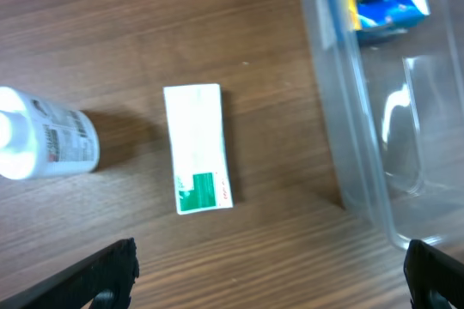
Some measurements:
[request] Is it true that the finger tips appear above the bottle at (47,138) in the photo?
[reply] No
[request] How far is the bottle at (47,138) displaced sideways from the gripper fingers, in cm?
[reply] Left: 15.4 centimeters
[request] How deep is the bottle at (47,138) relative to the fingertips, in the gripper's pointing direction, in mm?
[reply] 103 millimeters
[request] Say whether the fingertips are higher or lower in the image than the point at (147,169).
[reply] Lower
